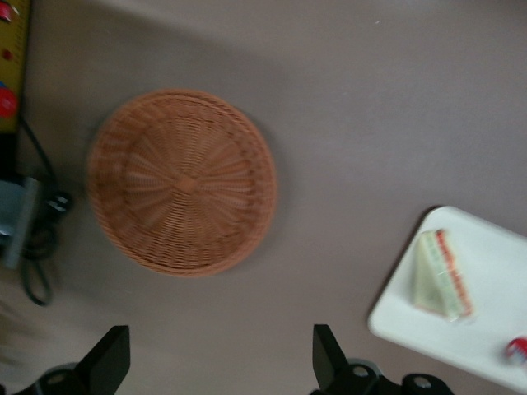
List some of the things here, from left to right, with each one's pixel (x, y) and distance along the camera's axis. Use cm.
brown wicker basket: [181, 182]; 52.1 cm
white tray: [493, 258]; 56.3 cm

